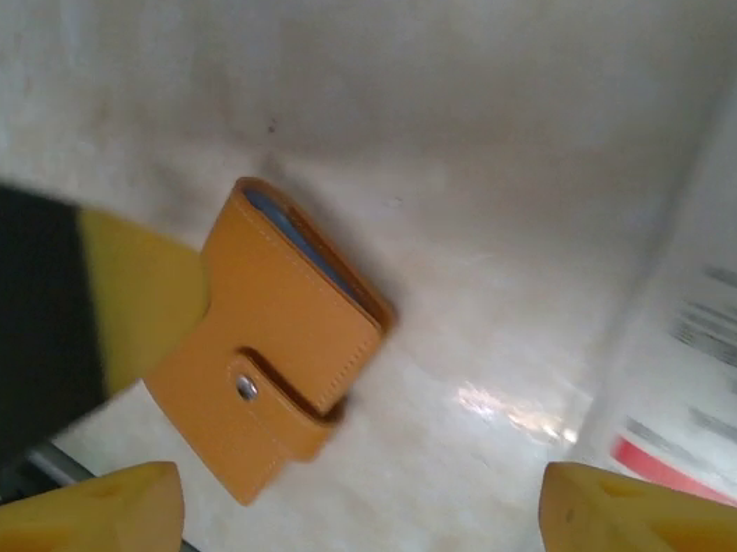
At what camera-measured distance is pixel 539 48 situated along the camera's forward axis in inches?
5.60

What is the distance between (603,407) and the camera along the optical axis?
0.140 metres

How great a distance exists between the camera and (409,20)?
6.35 inches

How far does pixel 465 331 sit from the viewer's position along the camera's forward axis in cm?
16.4

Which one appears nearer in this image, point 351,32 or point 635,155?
point 635,155

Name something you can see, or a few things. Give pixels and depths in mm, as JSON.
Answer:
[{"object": "booklet", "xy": [282, 340], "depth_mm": 181}, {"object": "white pencil case", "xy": [729, 319], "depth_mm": 119}]

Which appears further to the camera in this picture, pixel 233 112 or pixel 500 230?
pixel 233 112

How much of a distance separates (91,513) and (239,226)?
0.398 ft

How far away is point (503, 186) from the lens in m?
0.152

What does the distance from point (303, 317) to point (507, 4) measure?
0.349ft

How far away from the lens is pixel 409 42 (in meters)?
0.162

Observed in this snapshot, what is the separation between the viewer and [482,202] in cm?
15.6

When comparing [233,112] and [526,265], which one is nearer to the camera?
[526,265]

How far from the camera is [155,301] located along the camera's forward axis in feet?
0.337

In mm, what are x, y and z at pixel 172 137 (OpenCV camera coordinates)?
(-82, -58, 227)

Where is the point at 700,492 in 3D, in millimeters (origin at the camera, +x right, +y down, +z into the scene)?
(76, 50, 125)

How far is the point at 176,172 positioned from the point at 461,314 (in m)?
0.137

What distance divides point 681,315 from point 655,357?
1.2 centimetres
